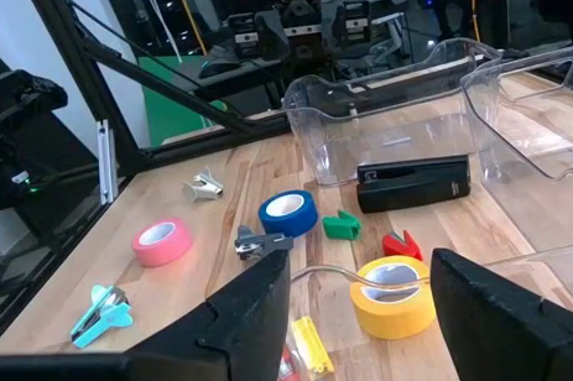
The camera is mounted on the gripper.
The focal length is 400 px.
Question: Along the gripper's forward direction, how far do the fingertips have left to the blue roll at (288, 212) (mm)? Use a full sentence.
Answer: Along where the gripper points, the separation between its tips and the blue roll at (288, 212) is 309mm.

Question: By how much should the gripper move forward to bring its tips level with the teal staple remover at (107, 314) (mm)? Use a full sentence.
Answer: The approach-axis offset between the TCP and the teal staple remover at (107, 314) is 200mm.

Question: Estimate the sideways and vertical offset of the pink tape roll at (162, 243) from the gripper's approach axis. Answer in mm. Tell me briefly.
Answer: The gripper should go 190mm left and 143mm down.

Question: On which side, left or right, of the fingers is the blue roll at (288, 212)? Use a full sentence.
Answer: Aligning the TCP with the blue roll at (288, 212) requires a shift to the left.

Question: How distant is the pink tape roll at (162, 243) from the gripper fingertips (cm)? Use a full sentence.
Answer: The Euclidean distance from the gripper fingertips to the pink tape roll at (162, 243) is 37.6cm.

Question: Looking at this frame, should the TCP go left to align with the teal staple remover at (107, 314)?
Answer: Yes

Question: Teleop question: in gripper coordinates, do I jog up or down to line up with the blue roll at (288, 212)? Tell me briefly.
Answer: Shift down.

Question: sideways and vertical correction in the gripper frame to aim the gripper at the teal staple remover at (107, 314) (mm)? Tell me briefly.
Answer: It's 209mm left and 168mm down.

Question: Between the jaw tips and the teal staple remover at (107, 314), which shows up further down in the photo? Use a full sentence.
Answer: The teal staple remover at (107, 314) is further down in the photo.

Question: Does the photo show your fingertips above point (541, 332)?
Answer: Yes.

